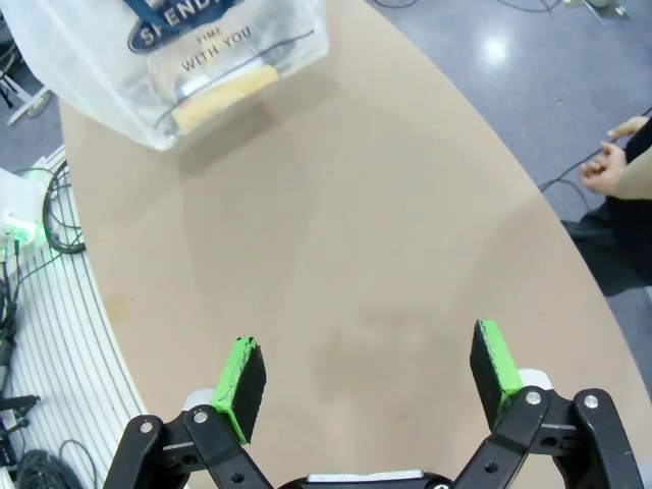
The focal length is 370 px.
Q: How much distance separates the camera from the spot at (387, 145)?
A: Looks like 19.3 in.
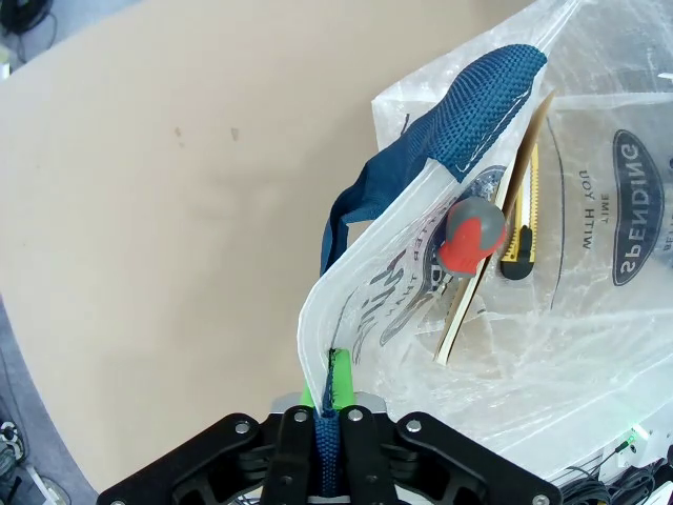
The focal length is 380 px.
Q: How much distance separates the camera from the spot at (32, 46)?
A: Looks like 37.2 in.
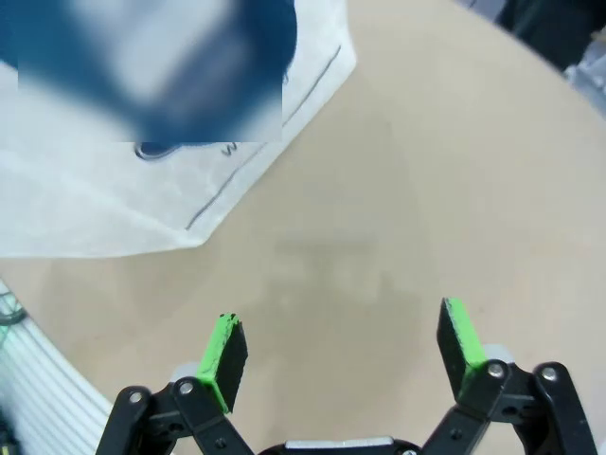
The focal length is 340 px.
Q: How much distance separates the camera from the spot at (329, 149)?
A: Looks like 12.5 in.
